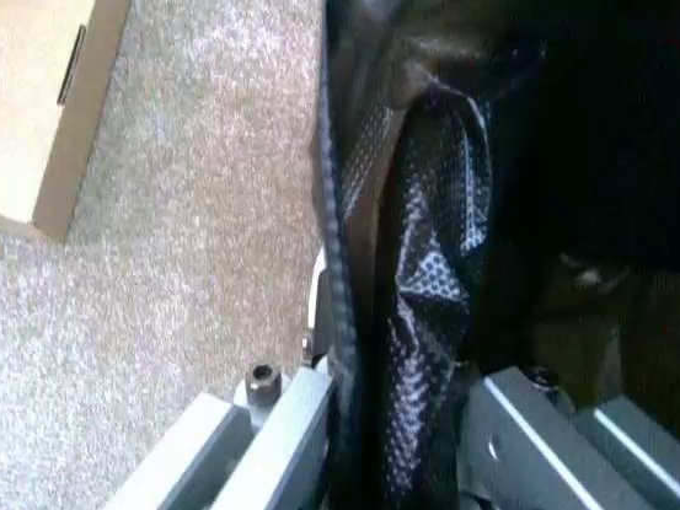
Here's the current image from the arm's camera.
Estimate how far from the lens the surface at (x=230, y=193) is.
Its depth is about 0.358 m.
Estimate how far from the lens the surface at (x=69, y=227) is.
Its depth is about 0.312 m.
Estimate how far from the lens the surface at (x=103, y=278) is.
Its depth is about 0.314 m.
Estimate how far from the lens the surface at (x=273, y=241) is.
Its depth is about 0.363 m.
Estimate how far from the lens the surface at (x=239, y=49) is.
Its depth is about 0.384 m.
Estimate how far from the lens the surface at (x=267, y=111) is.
Its depth is about 0.383 m.
